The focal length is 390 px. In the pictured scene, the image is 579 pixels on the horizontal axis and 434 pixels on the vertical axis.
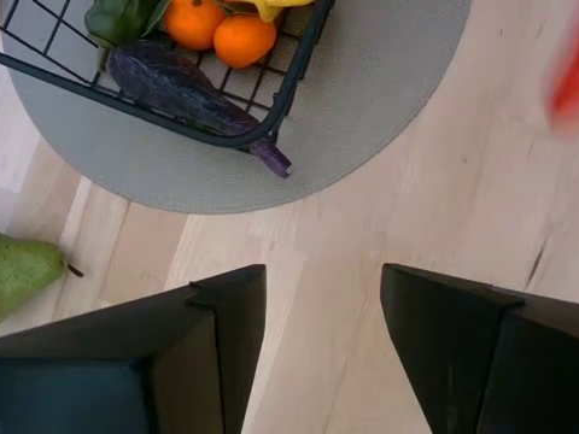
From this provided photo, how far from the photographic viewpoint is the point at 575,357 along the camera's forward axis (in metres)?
0.04

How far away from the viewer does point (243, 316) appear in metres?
0.08

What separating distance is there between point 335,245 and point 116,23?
0.767 feet

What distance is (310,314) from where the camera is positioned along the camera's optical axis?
28.9 centimetres

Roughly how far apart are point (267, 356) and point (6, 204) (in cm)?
25.7

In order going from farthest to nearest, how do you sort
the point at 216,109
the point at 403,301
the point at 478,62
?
the point at 478,62
the point at 216,109
the point at 403,301

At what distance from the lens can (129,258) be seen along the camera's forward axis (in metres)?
0.31

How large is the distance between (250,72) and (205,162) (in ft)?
0.27

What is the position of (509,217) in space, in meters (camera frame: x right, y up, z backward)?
(0.160, 0.000, -0.283)

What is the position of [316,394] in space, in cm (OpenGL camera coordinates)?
(2.0, -12.8, -27.9)

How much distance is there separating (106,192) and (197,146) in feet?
0.28

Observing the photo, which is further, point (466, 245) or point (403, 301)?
point (466, 245)

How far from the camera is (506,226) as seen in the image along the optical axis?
28.2cm

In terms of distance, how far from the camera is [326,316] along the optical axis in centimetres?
28.7

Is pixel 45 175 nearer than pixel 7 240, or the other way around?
pixel 7 240

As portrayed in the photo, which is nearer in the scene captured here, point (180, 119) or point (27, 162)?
point (180, 119)

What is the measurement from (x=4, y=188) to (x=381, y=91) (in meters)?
0.33

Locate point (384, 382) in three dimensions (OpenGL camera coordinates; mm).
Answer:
(67, -118, -275)

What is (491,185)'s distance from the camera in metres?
0.29

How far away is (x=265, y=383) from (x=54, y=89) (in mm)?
306

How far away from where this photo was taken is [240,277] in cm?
8.4

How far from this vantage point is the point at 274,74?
12.33 inches

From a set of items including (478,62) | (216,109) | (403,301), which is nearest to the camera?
(403,301)
